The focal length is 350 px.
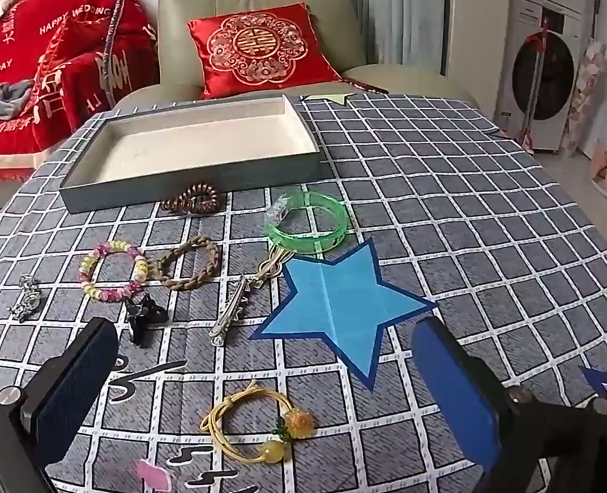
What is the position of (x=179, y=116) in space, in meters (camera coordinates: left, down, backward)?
(0.187, -0.199, -0.482)

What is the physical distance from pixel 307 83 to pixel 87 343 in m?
0.987

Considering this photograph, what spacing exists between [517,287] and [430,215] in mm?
114

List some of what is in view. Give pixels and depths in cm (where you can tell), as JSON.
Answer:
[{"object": "tray", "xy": [102, 187], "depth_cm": 31.6}, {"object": "green bangle", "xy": [308, 223]}, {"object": "yellow cord bracelet", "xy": [258, 424]}, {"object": "beaded bracelet", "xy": [111, 268]}, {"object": "table", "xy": [470, 204], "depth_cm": 34.6}, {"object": "braided ring", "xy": [191, 262]}]

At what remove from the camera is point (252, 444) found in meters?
0.175

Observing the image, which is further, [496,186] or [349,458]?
[496,186]

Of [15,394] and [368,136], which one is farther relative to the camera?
[368,136]

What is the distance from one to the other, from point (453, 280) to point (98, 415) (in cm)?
27.9

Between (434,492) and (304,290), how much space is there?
0.562 ft

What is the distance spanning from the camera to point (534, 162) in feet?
1.369

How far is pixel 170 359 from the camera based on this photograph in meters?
0.213

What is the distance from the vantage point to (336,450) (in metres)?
0.173

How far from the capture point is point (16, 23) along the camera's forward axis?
99.6cm

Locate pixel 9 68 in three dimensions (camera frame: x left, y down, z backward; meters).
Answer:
(1.437, -0.869, -1.091)

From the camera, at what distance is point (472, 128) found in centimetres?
50.3

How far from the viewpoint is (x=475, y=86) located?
1.086 metres

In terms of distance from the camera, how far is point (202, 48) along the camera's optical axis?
0.945m

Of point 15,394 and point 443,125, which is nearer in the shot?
point 15,394
